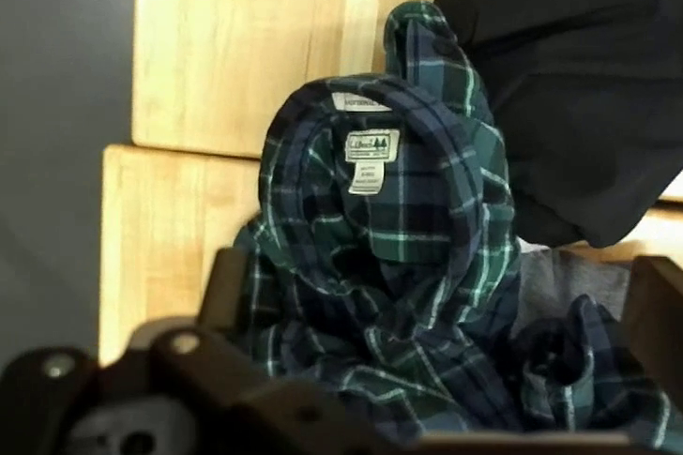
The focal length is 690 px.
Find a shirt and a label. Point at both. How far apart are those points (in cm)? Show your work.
Shirt: at (384, 251), depth ≈ 46.0 cm
Label: at (371, 145), depth ≈ 46.0 cm
Difference in the image plane ≈ 7.1 cm
Depth difference = 46.0 − 46.0 = 0.0 cm
Total distance = √(difference in the image plane² + depth difference²) = √(7.1² + 0.0²) = 7.1 cm
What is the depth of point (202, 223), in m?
0.626
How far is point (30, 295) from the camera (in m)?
1.866
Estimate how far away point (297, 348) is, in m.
0.523
